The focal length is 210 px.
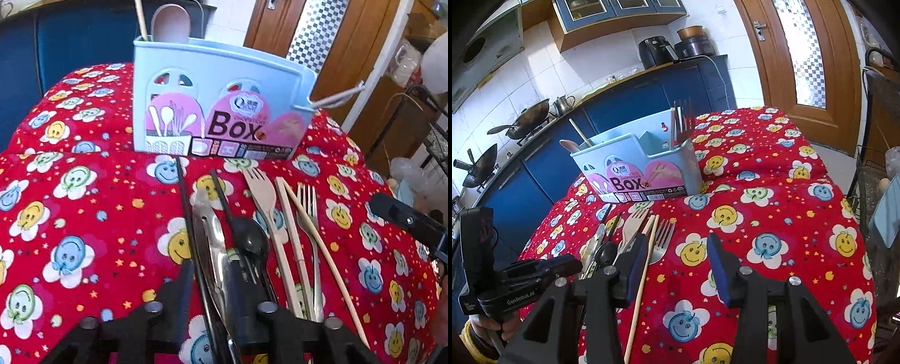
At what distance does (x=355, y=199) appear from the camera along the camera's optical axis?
0.762 ft

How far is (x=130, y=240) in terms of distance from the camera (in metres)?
0.135

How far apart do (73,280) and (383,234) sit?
0.307 meters

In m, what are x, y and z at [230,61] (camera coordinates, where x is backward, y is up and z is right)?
(-0.154, 0.097, 0.006)

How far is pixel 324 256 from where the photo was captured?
0.162 metres

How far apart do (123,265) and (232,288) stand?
76mm

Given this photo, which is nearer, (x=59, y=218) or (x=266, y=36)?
(x=59, y=218)

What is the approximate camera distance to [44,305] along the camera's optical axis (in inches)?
3.27

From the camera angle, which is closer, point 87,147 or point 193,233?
point 193,233

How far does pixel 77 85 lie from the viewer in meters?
0.287

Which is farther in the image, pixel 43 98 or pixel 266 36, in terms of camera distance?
pixel 266 36

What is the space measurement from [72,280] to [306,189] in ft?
0.734

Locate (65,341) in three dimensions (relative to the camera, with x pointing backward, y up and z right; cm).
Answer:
(-4.3, -5.2, -5.4)

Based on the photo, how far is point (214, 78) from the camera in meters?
0.163

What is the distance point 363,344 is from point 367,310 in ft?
0.406

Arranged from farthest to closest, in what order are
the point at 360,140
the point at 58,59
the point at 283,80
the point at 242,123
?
the point at 360,140 → the point at 58,59 → the point at 242,123 → the point at 283,80

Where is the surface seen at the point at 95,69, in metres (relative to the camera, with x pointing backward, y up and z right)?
(-0.354, 0.251, -0.265)

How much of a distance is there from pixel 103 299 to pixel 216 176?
0.138 m

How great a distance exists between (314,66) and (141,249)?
5.099 feet

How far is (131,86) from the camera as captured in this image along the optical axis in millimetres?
305

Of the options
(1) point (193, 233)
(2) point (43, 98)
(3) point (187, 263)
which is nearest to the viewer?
(3) point (187, 263)

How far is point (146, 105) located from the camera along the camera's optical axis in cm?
17.0

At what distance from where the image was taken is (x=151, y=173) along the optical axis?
0.181 m
